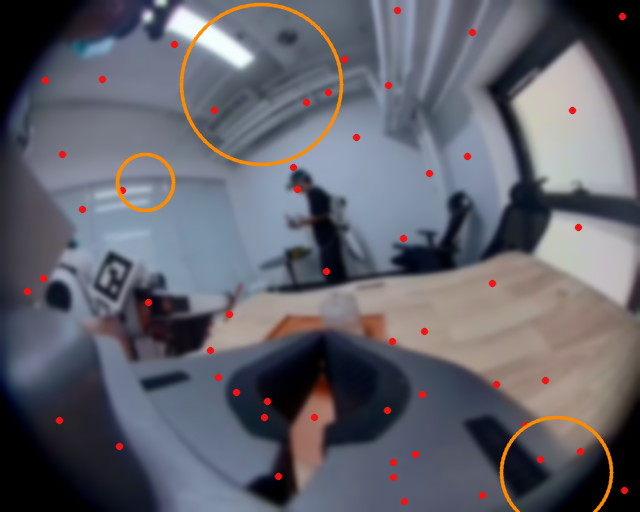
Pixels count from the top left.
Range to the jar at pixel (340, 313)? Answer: 0.7 feet
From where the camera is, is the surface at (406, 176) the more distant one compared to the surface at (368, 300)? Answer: yes
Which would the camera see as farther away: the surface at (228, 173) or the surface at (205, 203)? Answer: the surface at (228, 173)
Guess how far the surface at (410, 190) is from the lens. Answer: 5.5 feet
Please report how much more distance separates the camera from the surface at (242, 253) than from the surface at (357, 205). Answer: 1.8 feet
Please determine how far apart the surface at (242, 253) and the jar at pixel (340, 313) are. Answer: 8.9 feet
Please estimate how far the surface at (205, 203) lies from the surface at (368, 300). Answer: 8.8 feet
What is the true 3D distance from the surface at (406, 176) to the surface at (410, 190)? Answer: 0.6 feet
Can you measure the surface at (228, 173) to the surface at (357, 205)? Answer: 7.9 feet
